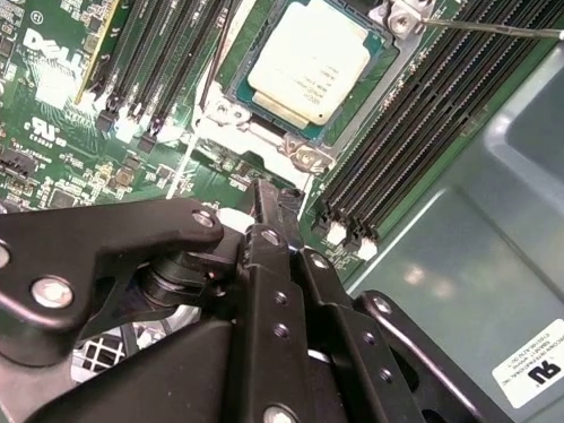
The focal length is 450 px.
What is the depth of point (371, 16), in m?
0.19
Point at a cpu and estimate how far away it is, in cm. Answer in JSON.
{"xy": [306, 60], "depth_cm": 19.0}
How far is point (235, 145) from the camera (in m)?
0.21
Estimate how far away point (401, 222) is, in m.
0.24
